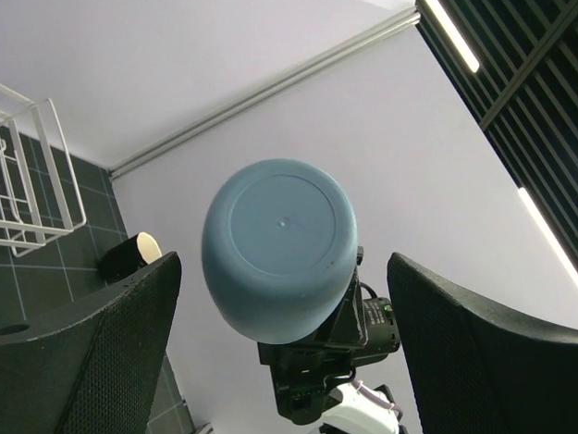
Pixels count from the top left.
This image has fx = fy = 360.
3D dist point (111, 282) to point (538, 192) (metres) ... 3.15
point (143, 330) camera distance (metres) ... 0.08
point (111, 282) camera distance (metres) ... 0.79
